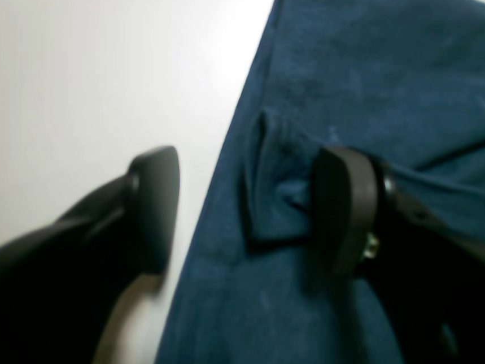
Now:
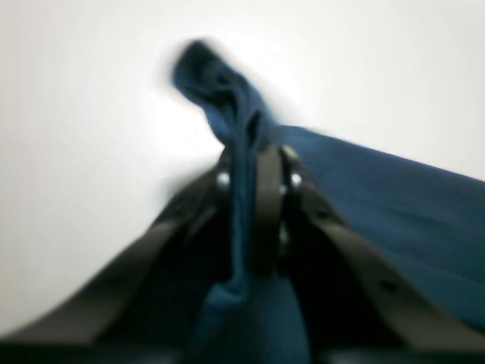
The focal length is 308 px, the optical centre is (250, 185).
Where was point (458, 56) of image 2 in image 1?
out of view
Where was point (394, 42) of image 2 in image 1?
out of view
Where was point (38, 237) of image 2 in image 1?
[150, 127]
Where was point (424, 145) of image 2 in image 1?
out of view
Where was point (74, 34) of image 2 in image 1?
out of view
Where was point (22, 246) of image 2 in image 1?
[128, 137]
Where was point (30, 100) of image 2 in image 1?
out of view
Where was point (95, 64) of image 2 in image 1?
out of view
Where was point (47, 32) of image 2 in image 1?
out of view
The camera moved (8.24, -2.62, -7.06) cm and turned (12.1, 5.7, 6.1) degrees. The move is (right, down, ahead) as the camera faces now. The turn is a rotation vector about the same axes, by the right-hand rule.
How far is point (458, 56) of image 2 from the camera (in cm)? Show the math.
In image 1: out of view, so can't triangulate
Estimated depth ≈ 22.3 cm
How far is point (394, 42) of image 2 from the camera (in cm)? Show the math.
In image 1: out of view, so can't triangulate
Estimated depth ≈ 22.1 cm
